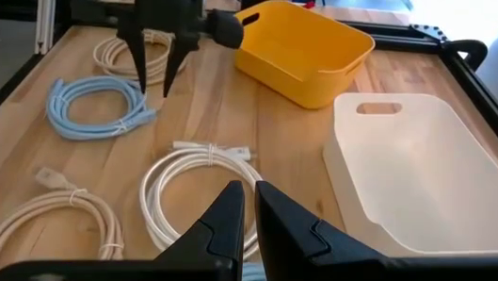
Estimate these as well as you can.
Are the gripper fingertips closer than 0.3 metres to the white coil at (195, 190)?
yes
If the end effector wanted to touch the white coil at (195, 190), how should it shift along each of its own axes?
left 0.047 metres, down 0.117 metres, forward 0.217 metres
